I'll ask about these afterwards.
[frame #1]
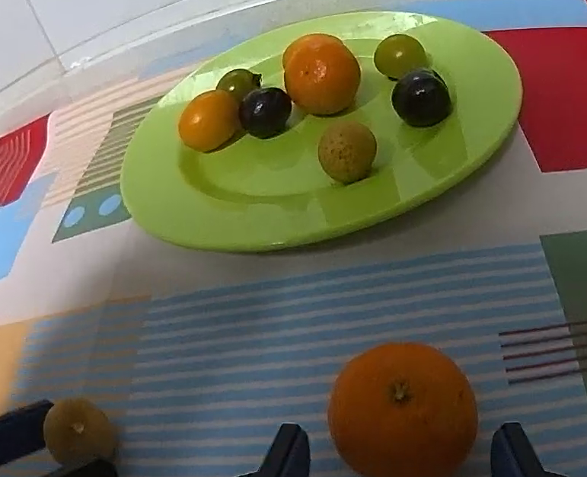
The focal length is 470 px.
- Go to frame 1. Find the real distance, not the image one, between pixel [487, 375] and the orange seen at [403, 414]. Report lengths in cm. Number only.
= 4.7
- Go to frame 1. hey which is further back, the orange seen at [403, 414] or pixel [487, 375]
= pixel [487, 375]
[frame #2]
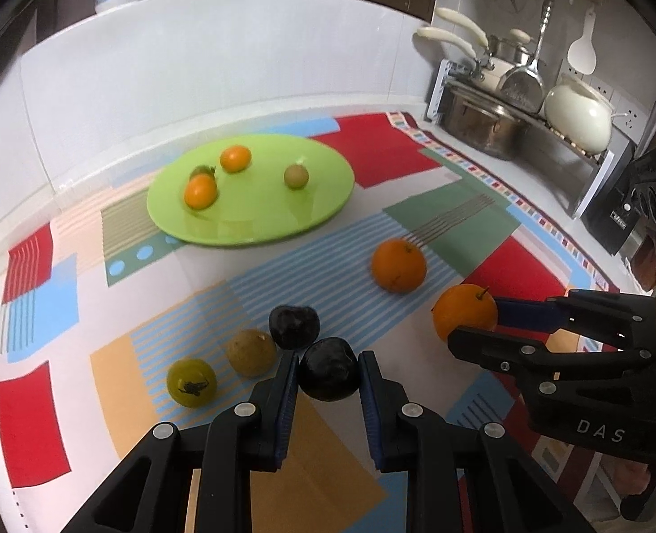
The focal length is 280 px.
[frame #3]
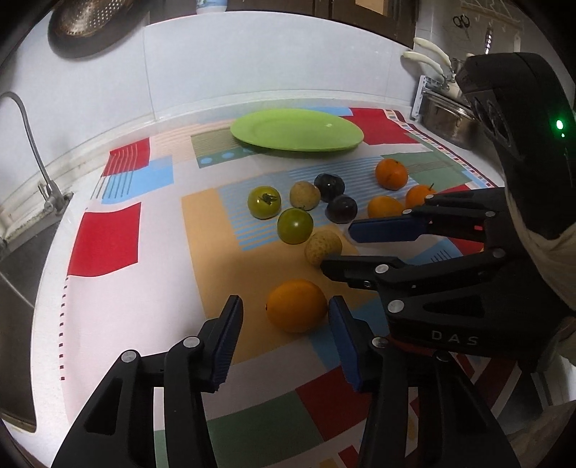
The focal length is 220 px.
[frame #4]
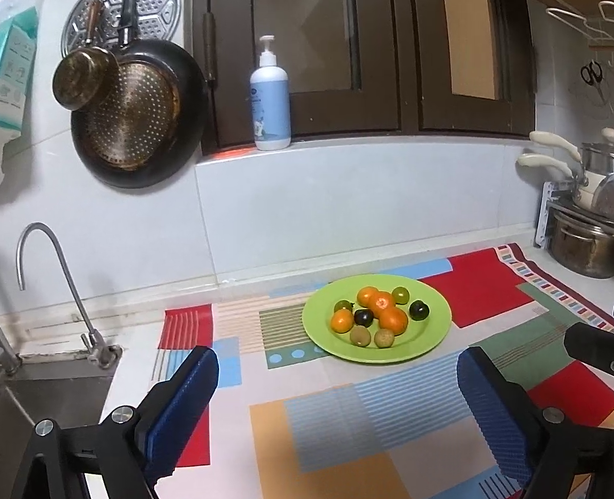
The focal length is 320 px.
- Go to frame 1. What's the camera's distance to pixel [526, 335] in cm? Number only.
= 13.9
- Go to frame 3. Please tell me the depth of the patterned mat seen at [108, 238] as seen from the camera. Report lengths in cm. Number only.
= 17.2
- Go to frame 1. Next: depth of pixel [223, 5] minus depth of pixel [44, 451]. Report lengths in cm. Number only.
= 16.1
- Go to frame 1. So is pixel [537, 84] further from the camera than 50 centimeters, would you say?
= Nope.
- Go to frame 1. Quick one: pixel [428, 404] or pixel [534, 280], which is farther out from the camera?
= pixel [534, 280]
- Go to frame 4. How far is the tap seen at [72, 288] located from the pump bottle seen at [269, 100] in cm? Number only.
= 40.7
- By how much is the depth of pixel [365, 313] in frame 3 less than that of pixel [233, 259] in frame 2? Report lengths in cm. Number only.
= 7.3
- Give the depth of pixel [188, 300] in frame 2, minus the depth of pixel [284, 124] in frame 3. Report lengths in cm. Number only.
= -18.1
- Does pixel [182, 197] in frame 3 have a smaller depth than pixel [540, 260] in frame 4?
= Yep.
